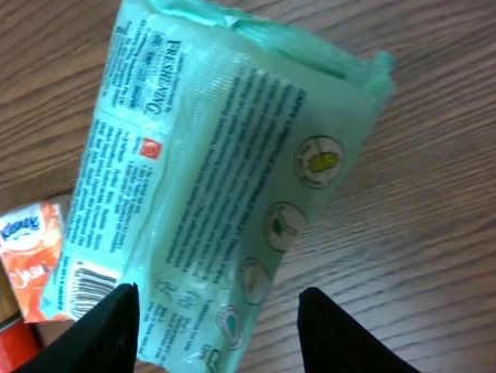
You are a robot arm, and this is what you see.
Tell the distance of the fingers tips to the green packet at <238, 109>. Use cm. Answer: 5.1 cm
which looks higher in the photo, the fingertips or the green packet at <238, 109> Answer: the green packet at <238, 109>
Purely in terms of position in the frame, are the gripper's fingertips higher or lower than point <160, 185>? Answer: lower
